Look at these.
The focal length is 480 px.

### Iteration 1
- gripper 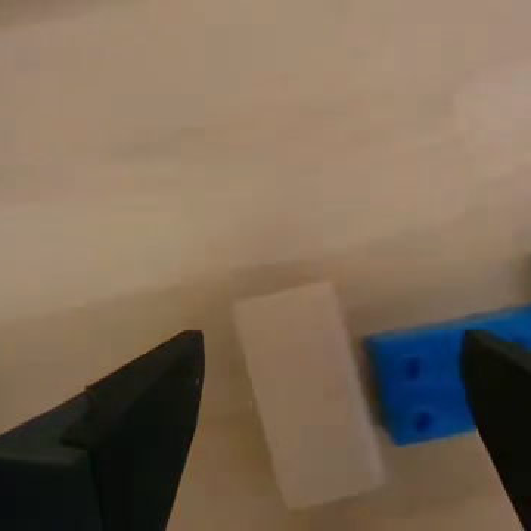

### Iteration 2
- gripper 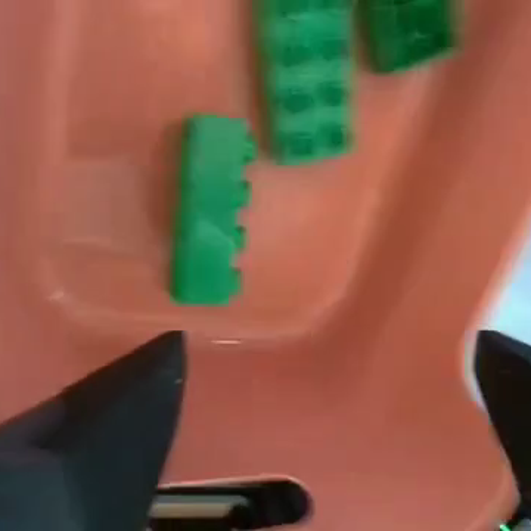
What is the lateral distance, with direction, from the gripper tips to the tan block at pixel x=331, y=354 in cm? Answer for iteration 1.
right 0.5 centimeters
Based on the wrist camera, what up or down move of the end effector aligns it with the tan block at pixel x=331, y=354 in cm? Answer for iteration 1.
down 1.5 centimeters
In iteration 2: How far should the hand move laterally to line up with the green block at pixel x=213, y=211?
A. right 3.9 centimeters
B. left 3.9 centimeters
B.
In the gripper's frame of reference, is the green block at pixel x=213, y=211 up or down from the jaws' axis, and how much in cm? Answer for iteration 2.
up 1.0 centimeters
